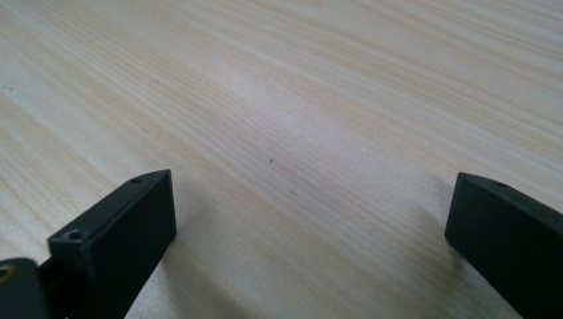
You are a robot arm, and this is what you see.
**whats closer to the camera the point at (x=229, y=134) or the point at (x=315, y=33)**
That's the point at (x=229, y=134).

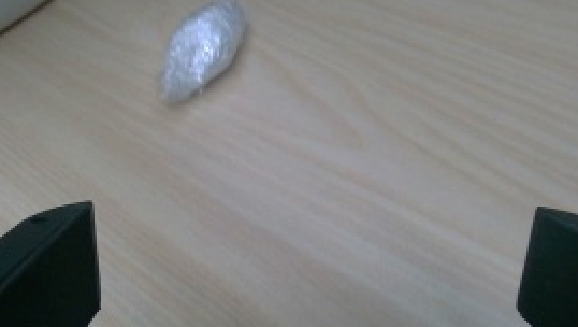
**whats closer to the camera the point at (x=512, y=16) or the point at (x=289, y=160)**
That's the point at (x=289, y=160).

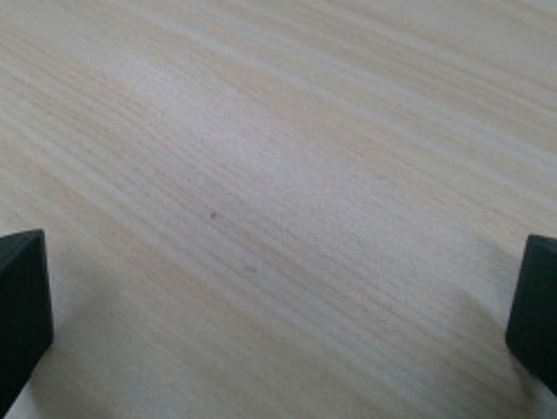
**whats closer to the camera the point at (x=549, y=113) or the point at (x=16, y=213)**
That's the point at (x=16, y=213).

